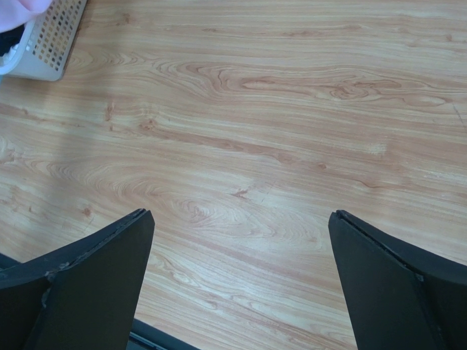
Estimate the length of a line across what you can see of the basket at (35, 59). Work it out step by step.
Real size ≈ 10.5 cm
Edge pixels: (25, 26), (63, 71)
Apparent size = √((63 - 25)² + (71 - 26)²) = 59 px
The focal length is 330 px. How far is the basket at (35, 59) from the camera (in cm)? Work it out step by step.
Depth = focal length × real size / apparent size = 330 × 10.5 / 59 = 58.7 cm
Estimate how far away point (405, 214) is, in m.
0.357
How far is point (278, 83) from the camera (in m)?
0.446
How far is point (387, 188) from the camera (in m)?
0.369
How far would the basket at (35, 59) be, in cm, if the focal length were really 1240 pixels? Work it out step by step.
Depth = focal length × real size / apparent size = 1240 × 10.5 / 59 = 220.7 cm
